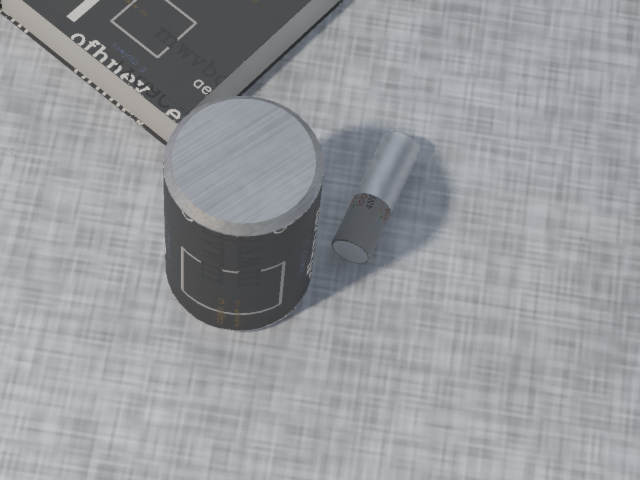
Query: How far does the can at (241,211) lie from the point of view of this shot?
A) 0.880m B) 0.206m C) 0.426m
Result: A) 0.880m
Query: please estimate depth for the spot at (193,157)
A) 1.652m B) 0.481m C) 3.060m D) 0.892m
Result: D) 0.892m
Query: camera to the battery at (375,197) distance pls
A) 0.098m B) 0.458m C) 0.990m D) 0.212m
Result: C) 0.990m
Query: Give me the depth of the spot at (551,459).
A) 3.728m B) 2.365m C) 1.500m D) 0.952m
Result: D) 0.952m
Query: depth from camera for the spot at (305,191)
A) 1.509m B) 0.887m
Result: B) 0.887m
